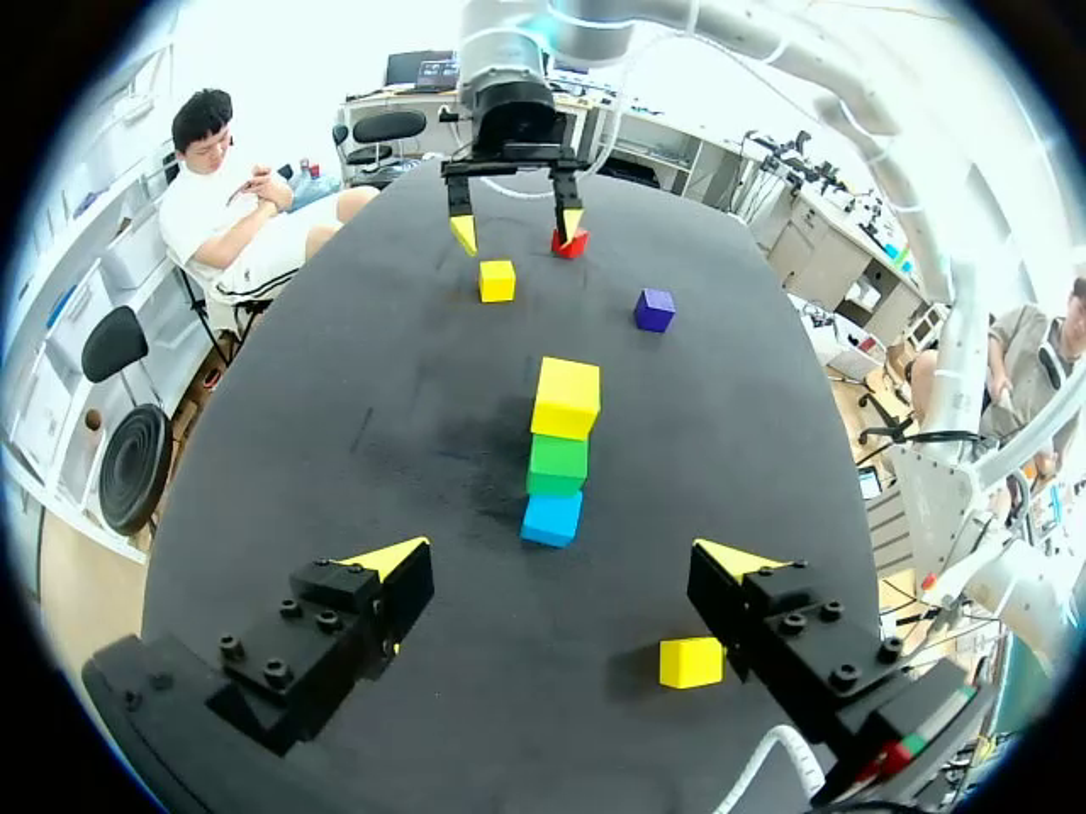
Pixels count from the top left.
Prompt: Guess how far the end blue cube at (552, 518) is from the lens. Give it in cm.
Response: about 20.0 cm

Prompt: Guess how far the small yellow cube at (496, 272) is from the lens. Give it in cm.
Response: about 31.4 cm

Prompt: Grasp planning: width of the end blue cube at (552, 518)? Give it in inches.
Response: about 1.2 in

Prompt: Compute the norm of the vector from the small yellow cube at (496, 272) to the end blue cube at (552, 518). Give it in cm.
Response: about 23.2 cm

